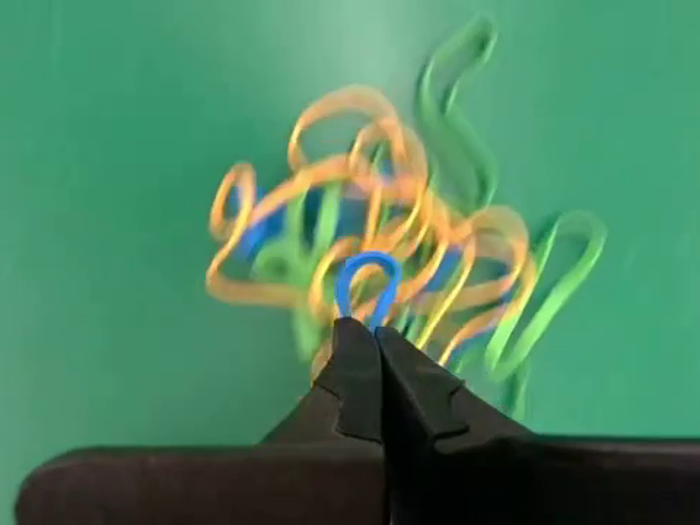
The point at (35, 438) to the point at (59, 266), how far (centimeters)? Use a full sentence. -> The 3D distance between the point at (35, 438) and the point at (59, 266) comes to 7.7 cm.
The point at (231, 75) to the point at (80, 26), how far (centimeters)? Use a full sentence. -> The 3D distance between the point at (231, 75) and the point at (80, 26) comes to 5.3 cm.
The point at (560, 102) to the point at (538, 304), how far (centimeters)? Use a full sentence. -> The 3D distance between the point at (560, 102) and the point at (538, 304) comes to 8.6 cm.
